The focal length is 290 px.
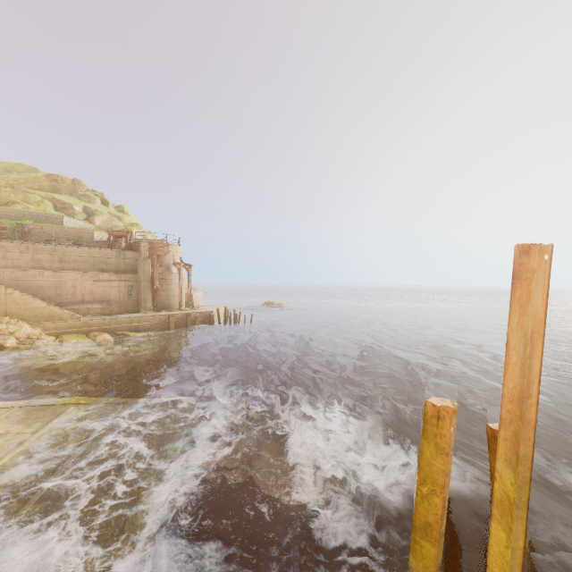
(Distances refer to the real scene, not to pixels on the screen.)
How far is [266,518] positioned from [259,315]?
41341mm

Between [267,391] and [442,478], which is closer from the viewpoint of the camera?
[442,478]

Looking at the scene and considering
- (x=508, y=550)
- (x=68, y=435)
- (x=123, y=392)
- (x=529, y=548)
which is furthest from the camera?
(x=123, y=392)

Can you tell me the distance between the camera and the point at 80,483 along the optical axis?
21.4 ft

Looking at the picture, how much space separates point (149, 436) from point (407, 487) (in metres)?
7.40

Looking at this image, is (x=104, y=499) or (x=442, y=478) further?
(x=104, y=499)

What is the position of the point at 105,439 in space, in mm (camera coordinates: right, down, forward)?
(-5329, 4514, 8422)

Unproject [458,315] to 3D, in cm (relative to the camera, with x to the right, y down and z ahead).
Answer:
(3152, 529, 5212)

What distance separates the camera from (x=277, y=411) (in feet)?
39.9

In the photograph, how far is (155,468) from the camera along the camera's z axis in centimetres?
719

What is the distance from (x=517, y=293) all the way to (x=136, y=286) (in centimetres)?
2942

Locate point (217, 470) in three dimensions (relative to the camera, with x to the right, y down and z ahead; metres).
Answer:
(-1.75, 4.72, 7.31)

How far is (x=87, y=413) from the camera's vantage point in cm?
987

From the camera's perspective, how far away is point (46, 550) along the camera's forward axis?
4875 millimetres

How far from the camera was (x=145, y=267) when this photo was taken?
27.9 meters

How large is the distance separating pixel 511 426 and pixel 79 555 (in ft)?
23.6

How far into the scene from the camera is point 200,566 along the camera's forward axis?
5.43 meters

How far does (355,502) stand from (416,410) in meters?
7.05

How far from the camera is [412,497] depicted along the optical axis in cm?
714

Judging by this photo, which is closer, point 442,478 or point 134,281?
point 442,478

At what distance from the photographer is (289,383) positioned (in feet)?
50.9

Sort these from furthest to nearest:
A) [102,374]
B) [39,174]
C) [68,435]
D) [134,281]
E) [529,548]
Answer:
[39,174] > [134,281] > [102,374] > [68,435] > [529,548]

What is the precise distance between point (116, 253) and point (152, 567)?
26246 millimetres
